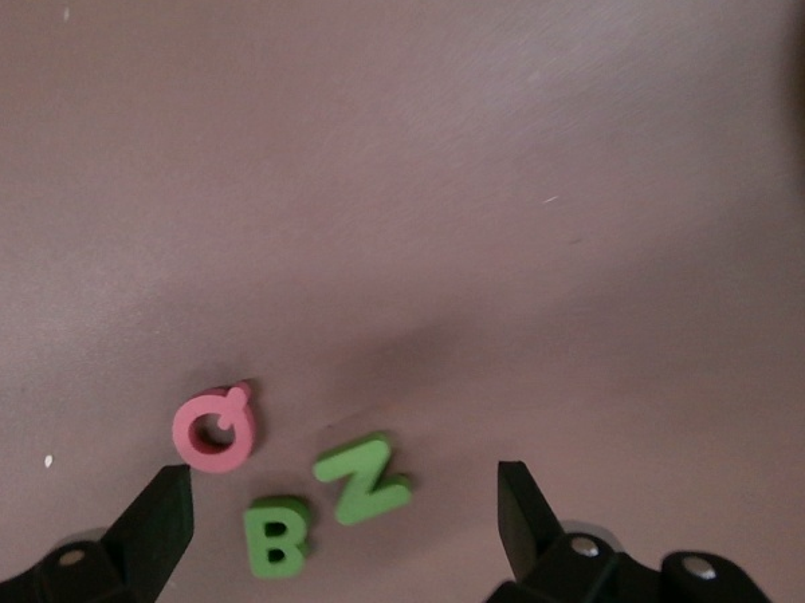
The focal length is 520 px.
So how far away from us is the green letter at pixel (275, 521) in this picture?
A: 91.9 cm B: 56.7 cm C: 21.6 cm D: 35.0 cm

C

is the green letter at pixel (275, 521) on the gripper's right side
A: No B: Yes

A

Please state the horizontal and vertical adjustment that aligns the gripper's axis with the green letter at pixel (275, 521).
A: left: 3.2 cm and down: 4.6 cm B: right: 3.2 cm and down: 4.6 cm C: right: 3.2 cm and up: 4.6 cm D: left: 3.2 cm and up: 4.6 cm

A

